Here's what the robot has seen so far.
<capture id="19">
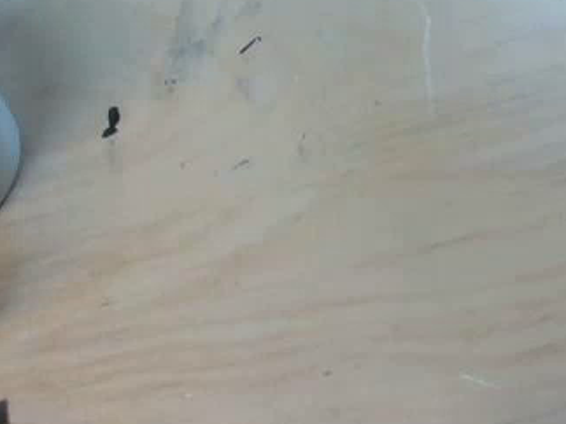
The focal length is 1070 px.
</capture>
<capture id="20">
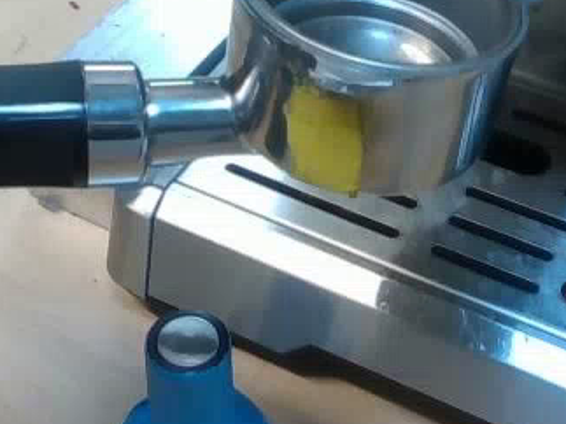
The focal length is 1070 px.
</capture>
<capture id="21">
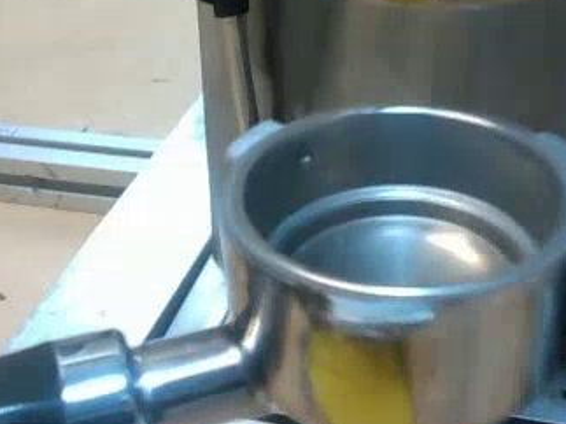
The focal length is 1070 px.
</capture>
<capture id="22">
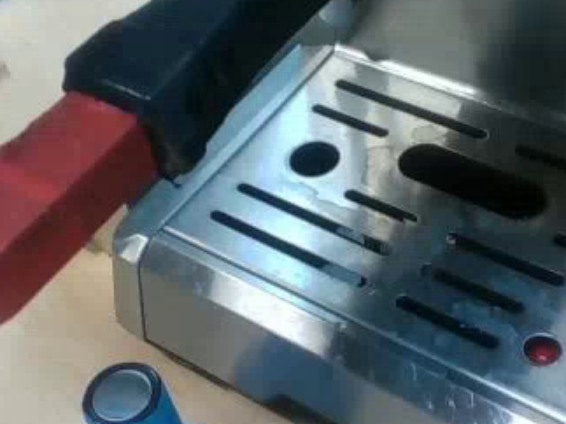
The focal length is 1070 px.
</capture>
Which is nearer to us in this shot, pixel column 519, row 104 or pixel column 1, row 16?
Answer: Pixel column 519, row 104 is nearer the lens.
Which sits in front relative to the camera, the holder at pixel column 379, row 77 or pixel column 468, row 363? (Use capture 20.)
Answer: It's the holder at pixel column 379, row 77.
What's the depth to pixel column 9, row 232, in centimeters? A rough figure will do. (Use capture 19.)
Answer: 35 centimetres.
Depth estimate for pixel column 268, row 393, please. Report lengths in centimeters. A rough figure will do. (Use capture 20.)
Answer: 38 centimetres, roughly.
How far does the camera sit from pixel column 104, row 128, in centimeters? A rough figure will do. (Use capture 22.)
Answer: Close to 21 centimetres.
